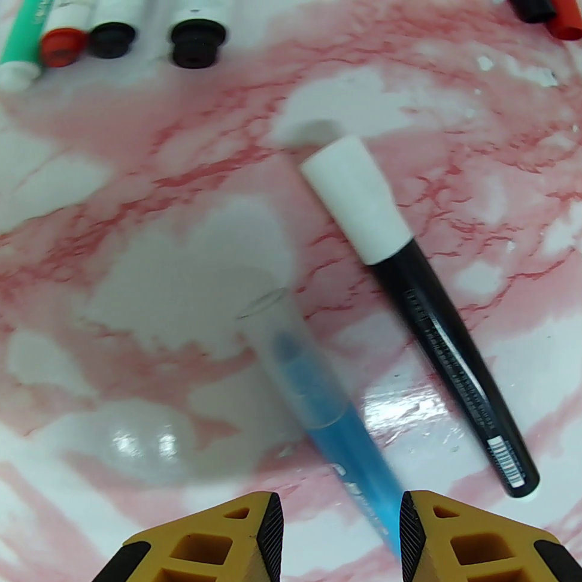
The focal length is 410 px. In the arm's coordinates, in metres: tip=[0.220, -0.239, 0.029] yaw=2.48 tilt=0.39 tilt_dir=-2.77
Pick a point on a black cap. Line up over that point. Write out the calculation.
Black cap: at (197, 39)
Spot straight below the gripper: (300, 448)
Gap right in the picture ≈ -0.030 m
Gap up in the picture ≈ 0.113 m
Picture right, in the arm's axes = (cos(yaw), sin(yaw)) = (cos(2.48), sin(2.48)) = (-0.789, 0.614)
Picture up, in the arm's axes = (-sin(yaw), cos(yaw)) = (-0.614, -0.789)
Move = gap right · picture right + gap up · picture up = -0.030 · (-0.789, 0.614) + 0.113 · (-0.614, -0.789) = (-0.046, -0.108) m
New position = tip + move = (0.220, -0.239) + (-0.046, -0.108) = (0.174, -0.347) m
Length of the move = √((-0.046)² + (-0.108)²) = 0.117 m
Lined up already (within 0.02 m)? 0.117 ≥ 0.02, so no
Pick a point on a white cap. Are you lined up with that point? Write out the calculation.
White cap: at (343, 175)
Spot straight below the gripper: (300, 448)
Gap right in the picture ≈ 0.009 m
Gap up in the picture ≈ 0.077 m
Picture right, in the arm's axes = (cos(yaw), sin(yaw)) = (cos(2.48), sin(2.48)) = (-0.789, 0.614)
Picture up, in the arm's axes = (-sin(yaw), cos(yaw)) = (-0.614, -0.789)
Move = gap right · picture right + gap up · picture up = 0.009 · (-0.789, 0.614) + 0.077 · (-0.614, -0.789) = (-0.054, -0.055) m
New position = tip + move = (0.220, -0.239) + (-0.054, -0.055) = (0.166, -0.294) m
Length of the move = √((-0.054)² + (-0.055)²) = 0.077 m
Lined up (within 0.02 m)? 0.077 ≥ 0.02, so no
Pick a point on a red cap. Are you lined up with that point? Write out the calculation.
Red cap: at (61, 45)
Spot straight below the gripper: (300, 448)
Gap right in the picture ≈ -0.071 m
Gap up in the picture ≈ 0.117 m
Picture right, in the arm's axes = (cos(yaw), sin(yaw)) = (cos(2.48), sin(2.48)) = (-0.789, 0.614)
Picture up, in the arm's axes = (-sin(yaw), cos(yaw)) = (-0.614, -0.789)
Move = gap right · picture right + gap up · picture up = -0.071 · (-0.789, 0.614) + 0.117 · (-0.614, -0.789) = (-0.016, -0.136) m
New position = tip + move = (0.220, -0.239) + (-0.016, -0.136) = (0.204, -0.375) m
Length of the move = √((-0.016)² + (-0.136)²) = 0.137 m
Lined up (within 0.02 m)? 0.137 ≥ 0.02, so no
